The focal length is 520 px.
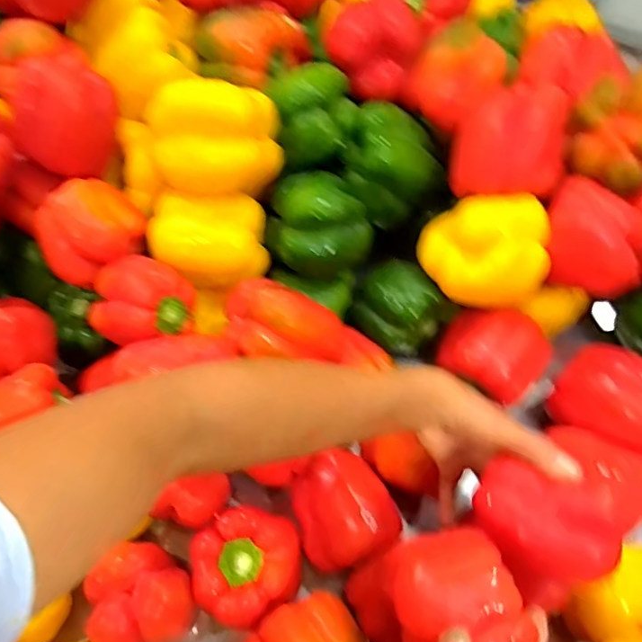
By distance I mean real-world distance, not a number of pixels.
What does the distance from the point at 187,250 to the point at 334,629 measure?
1.138ft

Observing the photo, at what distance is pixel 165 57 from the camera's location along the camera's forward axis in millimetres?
505

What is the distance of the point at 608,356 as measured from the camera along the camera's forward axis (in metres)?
0.527

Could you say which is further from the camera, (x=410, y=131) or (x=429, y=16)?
(x=429, y=16)

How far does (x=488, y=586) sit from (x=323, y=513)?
150 mm

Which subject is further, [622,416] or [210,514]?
[622,416]

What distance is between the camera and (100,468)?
0.726ft

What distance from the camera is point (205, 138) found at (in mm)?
442

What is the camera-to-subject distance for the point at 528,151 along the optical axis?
0.468 m

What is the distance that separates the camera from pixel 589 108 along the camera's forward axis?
50.2 cm

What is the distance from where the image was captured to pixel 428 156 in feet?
1.736

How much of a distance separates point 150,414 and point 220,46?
1.345ft

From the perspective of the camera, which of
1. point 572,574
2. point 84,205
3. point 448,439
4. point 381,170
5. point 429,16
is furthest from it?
point 429,16

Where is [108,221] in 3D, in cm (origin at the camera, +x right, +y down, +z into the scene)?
(-19.1, -8.7, 46.0)

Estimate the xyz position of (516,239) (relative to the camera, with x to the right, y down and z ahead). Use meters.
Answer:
(0.163, -0.066, 0.472)

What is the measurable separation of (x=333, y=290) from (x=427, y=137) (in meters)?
0.169

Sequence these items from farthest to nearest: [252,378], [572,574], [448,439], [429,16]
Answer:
[429,16]
[448,439]
[572,574]
[252,378]

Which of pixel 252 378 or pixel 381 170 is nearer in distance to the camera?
pixel 252 378

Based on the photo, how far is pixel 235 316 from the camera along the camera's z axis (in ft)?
1.516

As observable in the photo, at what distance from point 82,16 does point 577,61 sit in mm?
507

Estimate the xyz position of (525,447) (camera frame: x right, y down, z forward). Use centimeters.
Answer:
(13.7, 8.7, 36.2)

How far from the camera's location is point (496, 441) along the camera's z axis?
0.371 m
